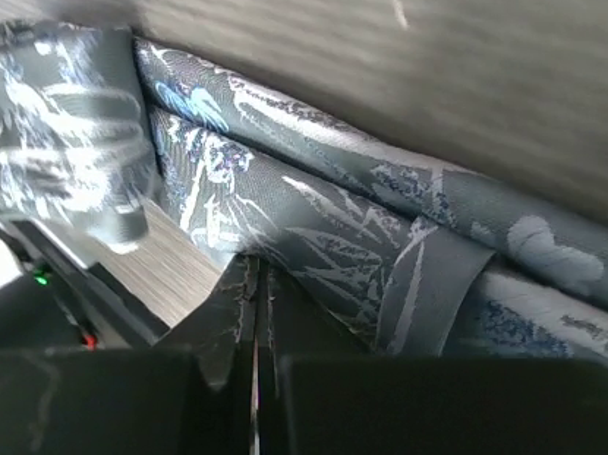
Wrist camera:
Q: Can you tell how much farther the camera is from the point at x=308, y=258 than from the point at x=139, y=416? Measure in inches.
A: The point at x=308, y=258 is farther by 3.0 inches.
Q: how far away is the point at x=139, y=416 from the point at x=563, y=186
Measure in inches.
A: Best guess: 2.6 inches.
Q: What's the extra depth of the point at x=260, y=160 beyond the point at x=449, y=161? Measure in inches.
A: The point at x=260, y=160 is farther by 0.9 inches.
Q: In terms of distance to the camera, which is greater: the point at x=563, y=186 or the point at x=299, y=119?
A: The point at x=299, y=119, I'd say.
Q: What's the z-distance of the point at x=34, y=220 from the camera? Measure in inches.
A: Roughly 14.9 inches from the viewpoint.
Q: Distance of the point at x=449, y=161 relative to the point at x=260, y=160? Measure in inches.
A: I'd say 1.6 inches.
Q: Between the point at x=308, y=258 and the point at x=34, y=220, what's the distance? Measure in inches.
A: It's about 12.8 inches.
